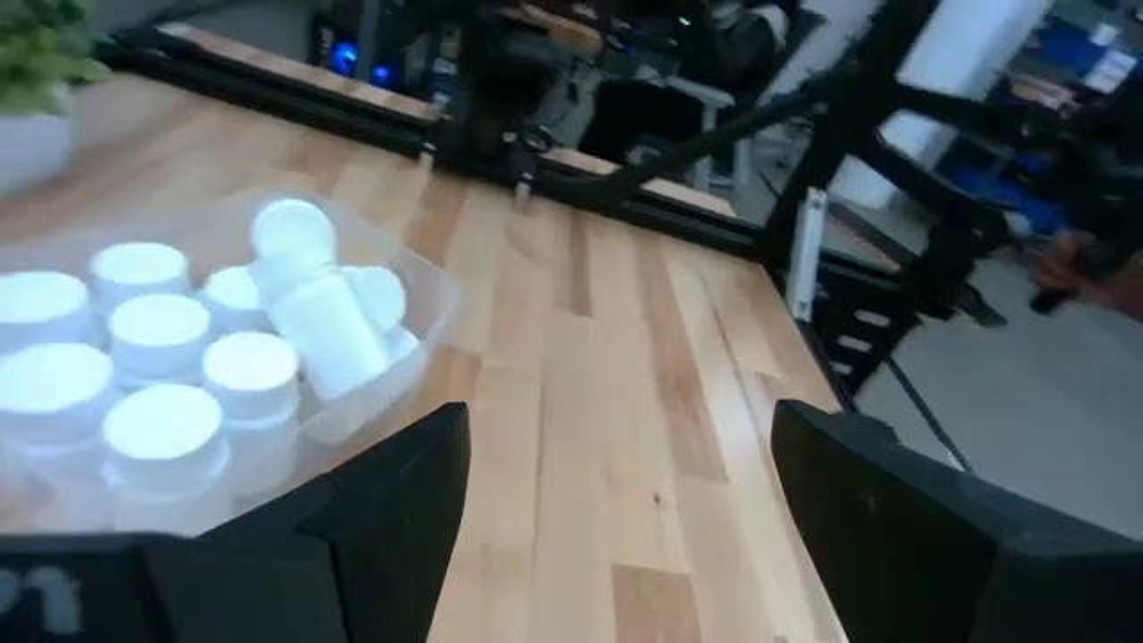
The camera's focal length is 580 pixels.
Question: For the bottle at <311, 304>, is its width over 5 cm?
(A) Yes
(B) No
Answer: B

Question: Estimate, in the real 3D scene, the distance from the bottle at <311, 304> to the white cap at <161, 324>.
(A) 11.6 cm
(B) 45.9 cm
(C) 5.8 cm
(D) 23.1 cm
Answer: C

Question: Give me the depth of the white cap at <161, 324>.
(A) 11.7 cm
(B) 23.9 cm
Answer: B

